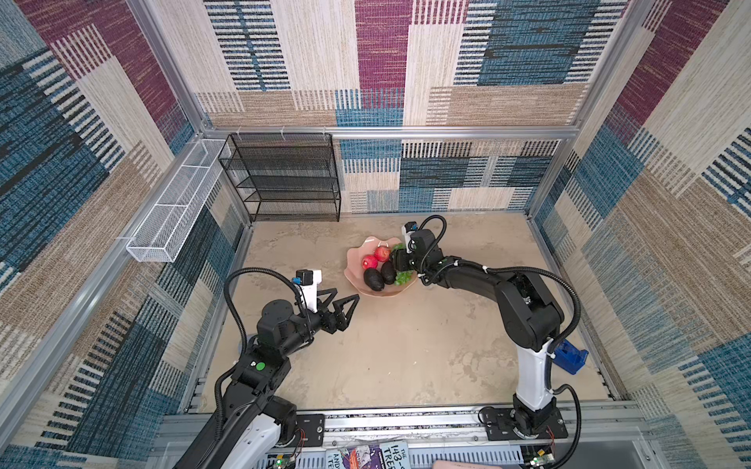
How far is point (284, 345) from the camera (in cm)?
59.2
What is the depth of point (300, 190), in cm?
117.2
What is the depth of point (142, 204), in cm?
71.8
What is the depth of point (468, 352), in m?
0.874
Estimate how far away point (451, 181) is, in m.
1.162
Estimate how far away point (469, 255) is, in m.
1.138
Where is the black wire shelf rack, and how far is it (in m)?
(275, 177), 1.124 m
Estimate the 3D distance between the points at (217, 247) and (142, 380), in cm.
46.6
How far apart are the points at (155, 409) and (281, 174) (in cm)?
80.2
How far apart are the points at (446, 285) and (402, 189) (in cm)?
55.6
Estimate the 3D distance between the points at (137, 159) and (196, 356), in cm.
59.1
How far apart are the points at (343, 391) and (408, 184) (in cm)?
76.1
